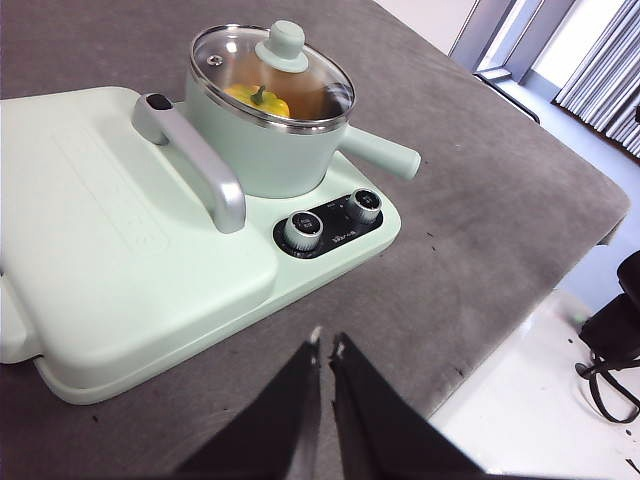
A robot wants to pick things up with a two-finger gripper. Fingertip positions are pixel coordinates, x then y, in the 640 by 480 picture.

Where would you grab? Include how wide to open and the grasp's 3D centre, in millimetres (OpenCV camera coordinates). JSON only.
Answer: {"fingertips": [[152, 170], [256, 206]], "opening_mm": 85, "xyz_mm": [-97, -41, 361]}

